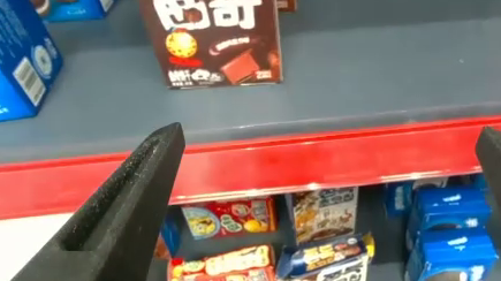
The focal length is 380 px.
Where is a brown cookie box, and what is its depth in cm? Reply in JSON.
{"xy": [209, 10], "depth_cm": 24.9}
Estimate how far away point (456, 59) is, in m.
0.301
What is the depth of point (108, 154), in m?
0.248
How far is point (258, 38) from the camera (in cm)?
26.4
